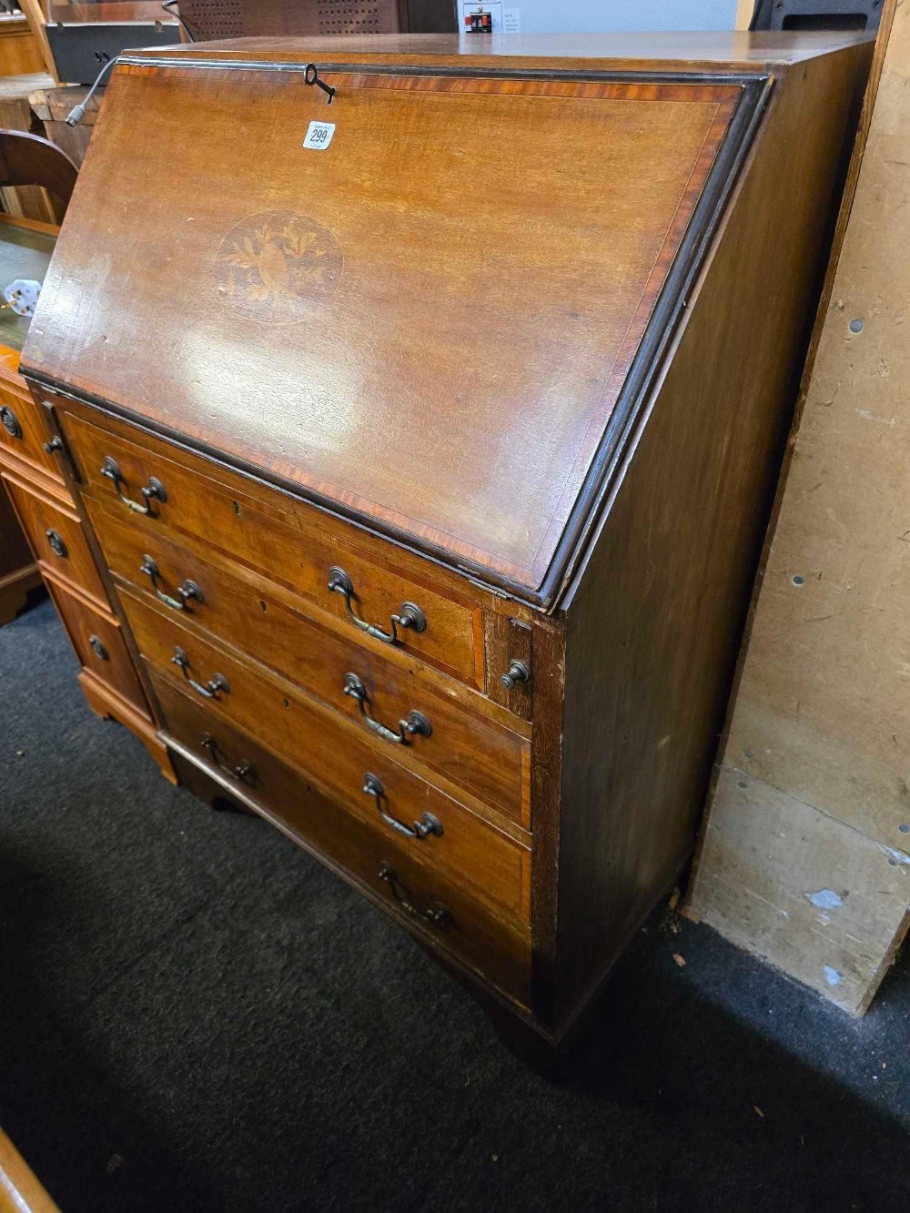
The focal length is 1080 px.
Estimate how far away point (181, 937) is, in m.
1.63
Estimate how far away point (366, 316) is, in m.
1.04
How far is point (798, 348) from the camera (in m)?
1.12
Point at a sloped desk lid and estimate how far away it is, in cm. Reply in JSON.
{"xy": [393, 284], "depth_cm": 103.1}
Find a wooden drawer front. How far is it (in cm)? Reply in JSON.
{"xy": [326, 662], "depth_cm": 123.2}
